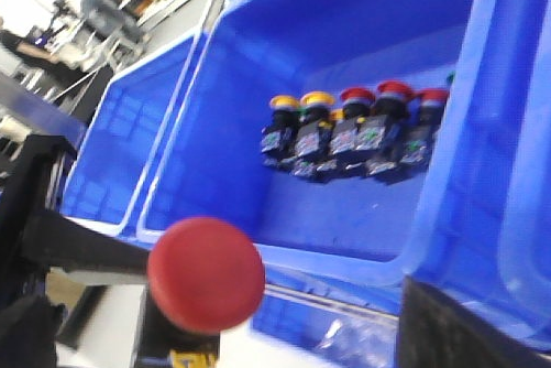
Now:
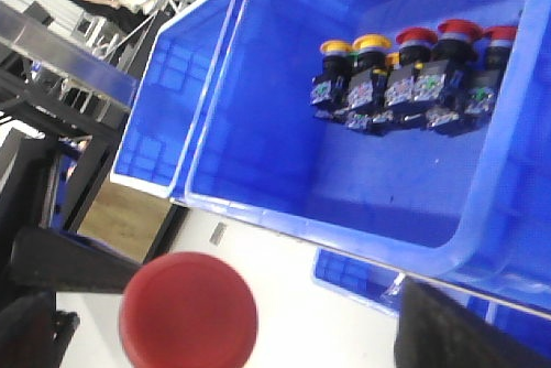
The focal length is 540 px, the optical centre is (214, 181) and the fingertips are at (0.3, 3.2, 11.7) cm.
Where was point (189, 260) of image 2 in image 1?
[209, 225]
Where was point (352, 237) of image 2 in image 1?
[310, 258]
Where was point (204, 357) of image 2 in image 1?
[223, 302]
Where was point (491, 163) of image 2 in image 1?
[434, 186]
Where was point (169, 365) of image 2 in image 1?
[195, 307]
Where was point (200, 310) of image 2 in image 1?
[219, 264]
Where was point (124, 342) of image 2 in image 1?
[153, 289]
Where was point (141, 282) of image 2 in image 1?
[170, 239]
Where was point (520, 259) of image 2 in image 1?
[458, 276]
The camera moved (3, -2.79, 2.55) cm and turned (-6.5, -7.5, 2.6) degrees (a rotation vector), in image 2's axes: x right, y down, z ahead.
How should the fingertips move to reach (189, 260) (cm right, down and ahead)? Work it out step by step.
Match in image 1: (209, 225)
Lens distortion: small
Corrected for the turn = (209, 225) rotated by (6.5, 7.5, -2.6) degrees = (281, 162)
Shift in y = 162 − 260 = -98 px
Pixels from centre = 162 − 181 = -19 px
Depth = (focal length × move down − pixels from centre × move ahead) / shift = (540 × (-2.79) − (-19) × 2.55) / (-98) = (-1506.6 − (-48.45)) / (-98) = -1458.15 / (-98) = 14.9 cm
Right of the camera = (x − centre x) × depth / focal length = (189 − 214) × 14.9 / 540 = -0.7 cm
Down from the camera = (y − centre y) × depth / focal length = (260 − 181) × 14.9 / 540 = 2.2 cm
Offset = (right, down, depth) − fingertips = (-0.7, 2.2, 14.9) − (0.3, 3.2, 11.7) = (-1.0, -1.0, 3.2) cm
Would the fingertips close on that exact spot? no
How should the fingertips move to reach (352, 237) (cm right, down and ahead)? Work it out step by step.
Match in image 1: (310, 258)
Lens distortion: small
Corrected for the turn = (310, 258) rotated by (6.5, 7.5, -2.6) degrees = (386, 192)
Shift in y = 192 − 237 = -45 px
Pixels from centre = 192 − 181 = 11 px
Depth = (focal length × move down − pixels from centre × move ahead) / shift = (540 × (-2.79) − 11 × 2.55) / (-45) = (-1506.6 − 28.05) / (-45) = -1534.65 / (-45) = 34.1 cm
Right of the camera = (x − centre x) × depth / focal length = (352 − 214) × 34.1 / 540 = 8.7 cm
Down from the camera = (y − centre y) × depth / focal length = (237 − 181) × 34.1 / 540 = 3.5 cm
Offset = (right, down, depth) − fingertips = (8.7, 3.5, 34.1) − (0.3, 3.2, 11.7) = (8.4, 0.3, 22.4) cm
Would the fingertips close on that exact spot? no
